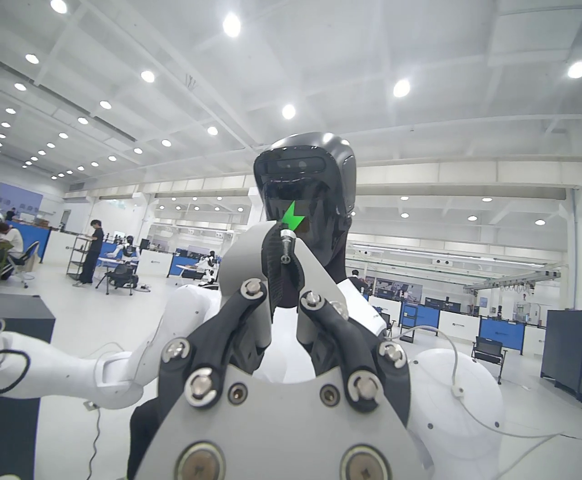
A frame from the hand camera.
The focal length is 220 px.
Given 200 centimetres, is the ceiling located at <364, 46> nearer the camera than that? No.
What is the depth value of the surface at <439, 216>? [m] 6.355 metres.
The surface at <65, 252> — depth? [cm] 467.3 centimetres.
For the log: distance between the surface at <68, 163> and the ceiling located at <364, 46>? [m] 9.380 metres.
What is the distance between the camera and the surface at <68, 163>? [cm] 695.0 centimetres.
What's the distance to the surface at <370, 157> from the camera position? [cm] 529.9 centimetres.
